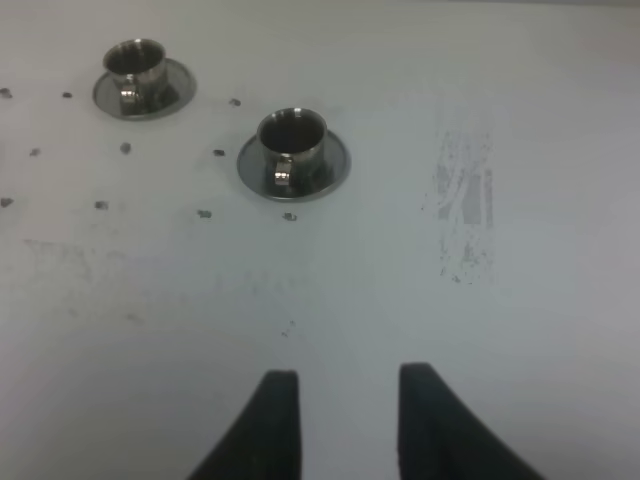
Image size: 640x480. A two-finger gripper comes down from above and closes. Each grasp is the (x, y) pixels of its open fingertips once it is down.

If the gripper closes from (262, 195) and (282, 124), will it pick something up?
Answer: Yes

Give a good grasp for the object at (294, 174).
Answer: [[239, 159], [343, 158]]

